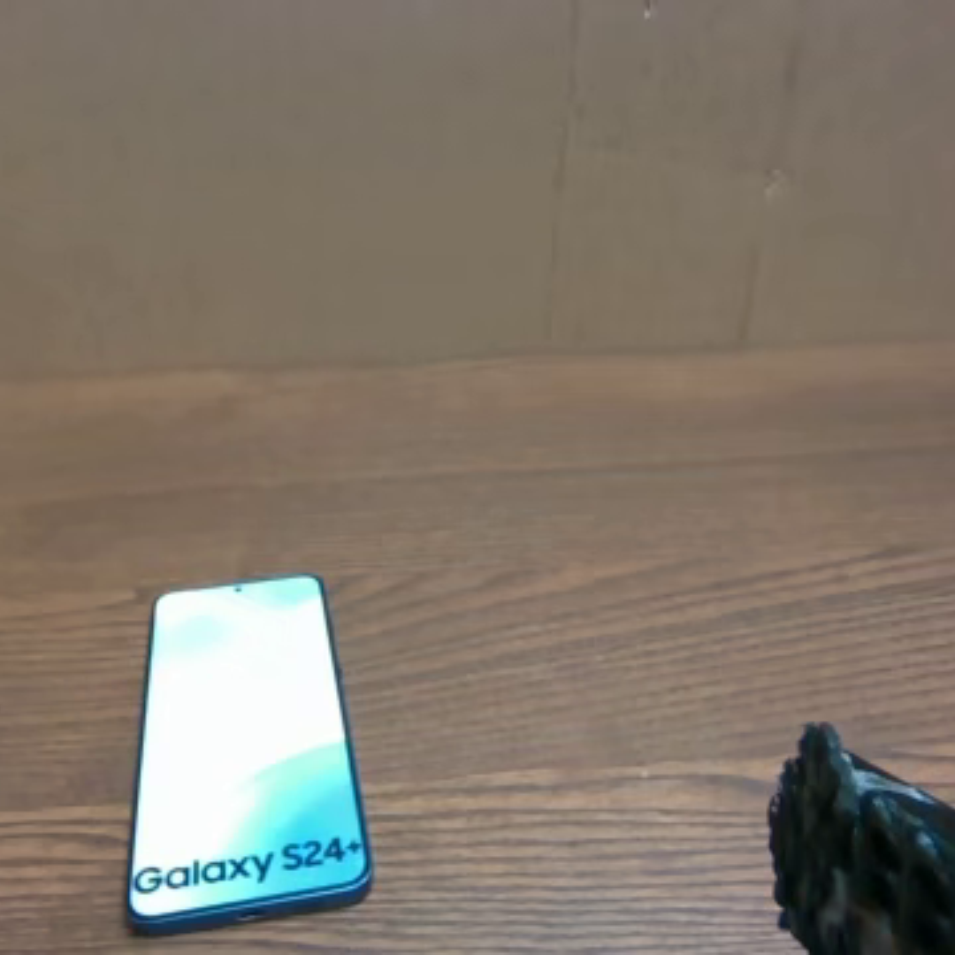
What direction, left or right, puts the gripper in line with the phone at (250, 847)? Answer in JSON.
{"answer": "left"}
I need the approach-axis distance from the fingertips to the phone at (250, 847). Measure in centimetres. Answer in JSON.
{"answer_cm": 12.0}
